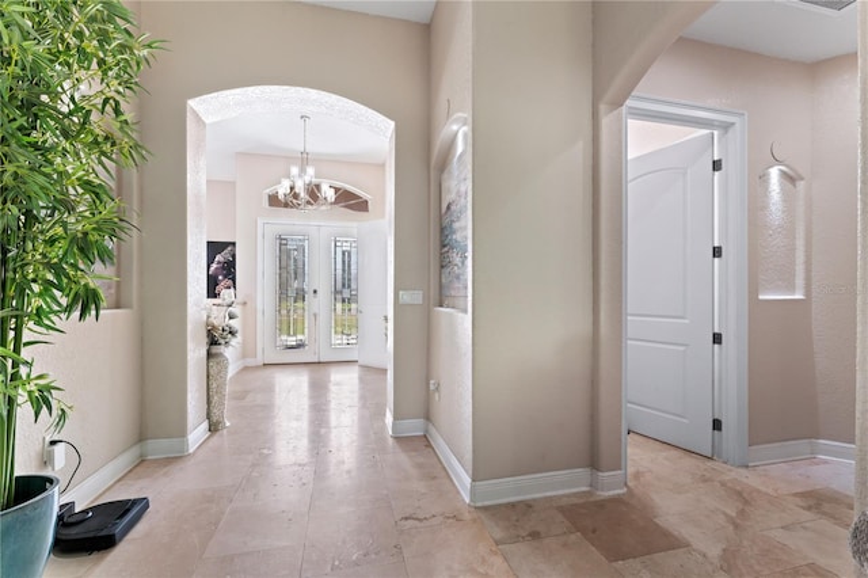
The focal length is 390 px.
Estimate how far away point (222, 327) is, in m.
3.424
